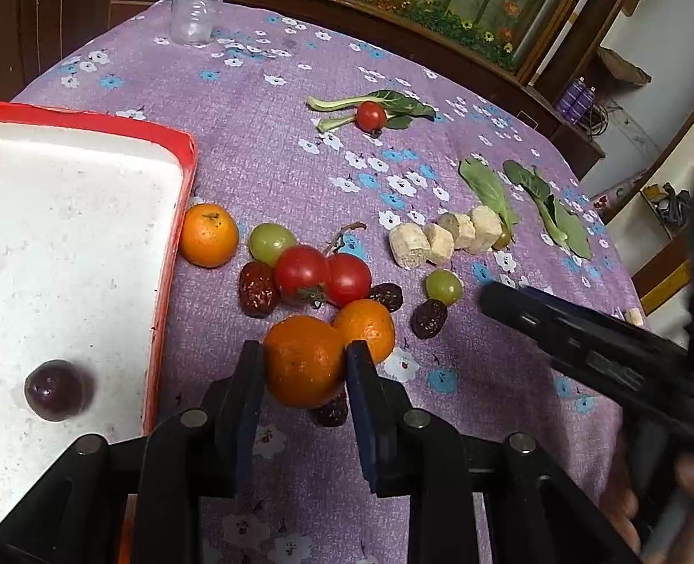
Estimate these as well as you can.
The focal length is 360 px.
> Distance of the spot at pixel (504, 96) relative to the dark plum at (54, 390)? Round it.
168cm.
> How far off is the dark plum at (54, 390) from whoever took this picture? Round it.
10cm.
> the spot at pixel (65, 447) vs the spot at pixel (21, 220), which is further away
The spot at pixel (21, 220).
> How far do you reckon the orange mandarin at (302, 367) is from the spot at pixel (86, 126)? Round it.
21cm.
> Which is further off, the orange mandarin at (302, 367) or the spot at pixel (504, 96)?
The spot at pixel (504, 96).
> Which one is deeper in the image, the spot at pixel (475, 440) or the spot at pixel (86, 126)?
The spot at pixel (86, 126).
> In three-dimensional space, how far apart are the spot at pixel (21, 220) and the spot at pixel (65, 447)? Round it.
13cm.
